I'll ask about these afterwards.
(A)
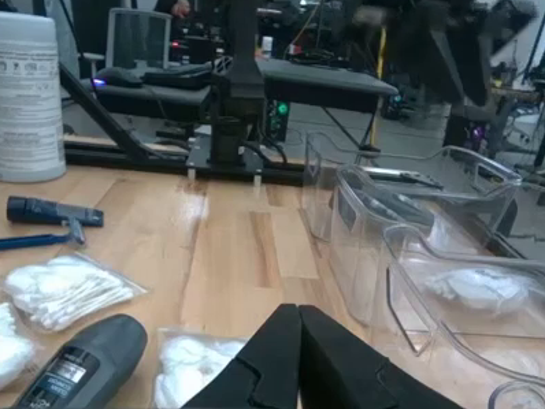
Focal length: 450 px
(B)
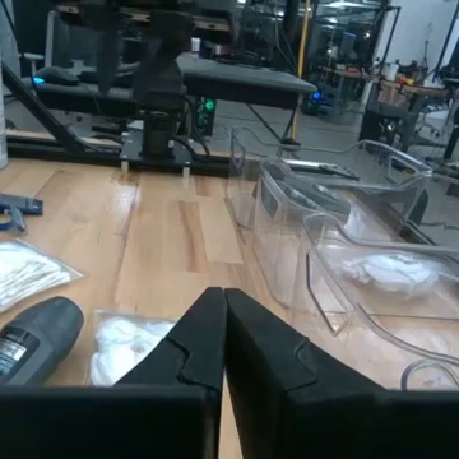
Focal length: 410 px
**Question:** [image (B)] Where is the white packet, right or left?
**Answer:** Left.

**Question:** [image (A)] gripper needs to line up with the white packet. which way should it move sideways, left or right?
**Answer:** Left.

